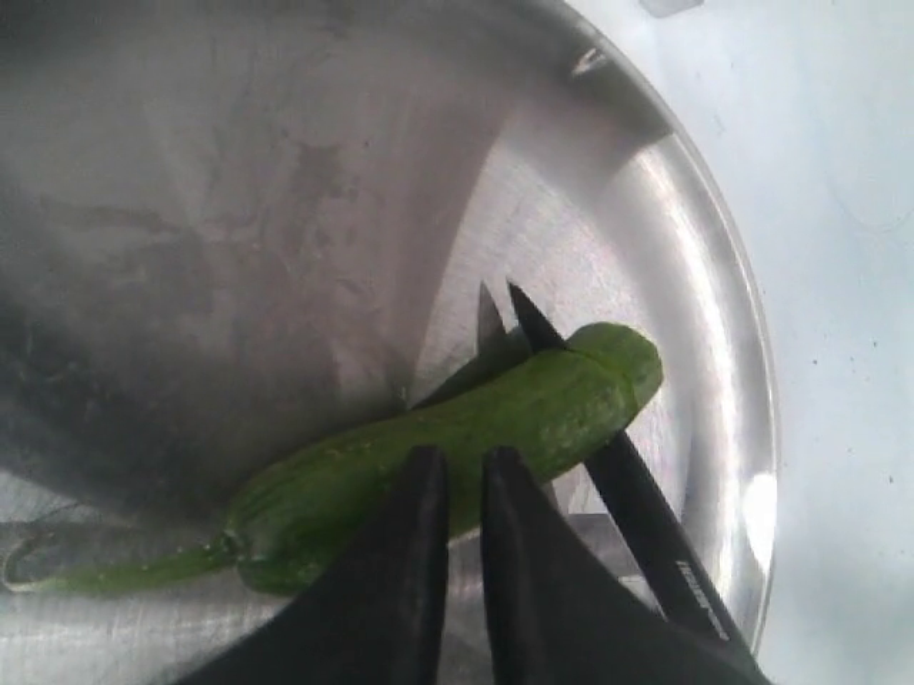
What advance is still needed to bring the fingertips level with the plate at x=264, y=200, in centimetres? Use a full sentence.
Along where the gripper points, the separation between its tips and the plate at x=264, y=200 is 3.7 centimetres.

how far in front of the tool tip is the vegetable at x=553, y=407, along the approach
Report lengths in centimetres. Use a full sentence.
Depth-wise, along the approach, the vegetable at x=553, y=407 lies in front of the fingers by 2.2 centimetres.

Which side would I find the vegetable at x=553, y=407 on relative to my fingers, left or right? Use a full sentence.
To line up with the vegetable at x=553, y=407, the gripper must shift right.

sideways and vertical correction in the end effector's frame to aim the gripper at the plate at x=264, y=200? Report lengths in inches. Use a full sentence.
To center the plate at x=264, y=200 on the tool axis, the gripper moves 1.5 inches to the left and 1.7 inches up.

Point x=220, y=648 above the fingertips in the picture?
No.

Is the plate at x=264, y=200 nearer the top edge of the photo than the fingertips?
Yes.

